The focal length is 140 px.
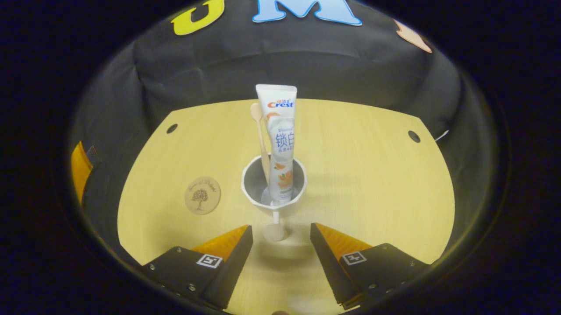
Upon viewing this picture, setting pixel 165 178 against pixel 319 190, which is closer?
pixel 319 190

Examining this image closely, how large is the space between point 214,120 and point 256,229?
15.38 inches

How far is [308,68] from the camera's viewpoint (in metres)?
0.382

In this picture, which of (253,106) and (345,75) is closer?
(253,106)

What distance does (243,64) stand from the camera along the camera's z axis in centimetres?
39.8

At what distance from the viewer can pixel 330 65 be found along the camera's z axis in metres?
0.352

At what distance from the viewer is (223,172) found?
28.9cm

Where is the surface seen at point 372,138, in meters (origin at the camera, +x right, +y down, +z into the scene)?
(0.240, -0.071, 0.312)

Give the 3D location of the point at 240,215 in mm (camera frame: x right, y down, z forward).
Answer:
(-74, 111, 231)

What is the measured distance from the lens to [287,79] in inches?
17.29

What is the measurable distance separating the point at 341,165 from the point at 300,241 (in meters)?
0.184

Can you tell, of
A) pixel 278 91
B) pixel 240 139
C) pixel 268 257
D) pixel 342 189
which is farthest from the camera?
pixel 240 139

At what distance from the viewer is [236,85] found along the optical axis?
1.588 feet

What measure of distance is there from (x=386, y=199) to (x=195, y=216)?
0.387 meters

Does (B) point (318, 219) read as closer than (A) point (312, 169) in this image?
Yes

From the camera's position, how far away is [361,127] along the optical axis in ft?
1.105

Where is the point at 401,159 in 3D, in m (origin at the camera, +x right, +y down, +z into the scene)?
(0.305, -0.005, 0.260)

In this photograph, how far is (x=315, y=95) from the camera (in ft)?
1.552

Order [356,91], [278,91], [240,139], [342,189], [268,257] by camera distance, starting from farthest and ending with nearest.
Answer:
1. [356,91]
2. [240,139]
3. [342,189]
4. [268,257]
5. [278,91]

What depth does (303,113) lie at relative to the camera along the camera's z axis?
39.0 cm

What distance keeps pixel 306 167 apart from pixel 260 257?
0.211 meters

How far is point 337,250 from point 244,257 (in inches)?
3.24

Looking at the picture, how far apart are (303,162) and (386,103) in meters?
0.476
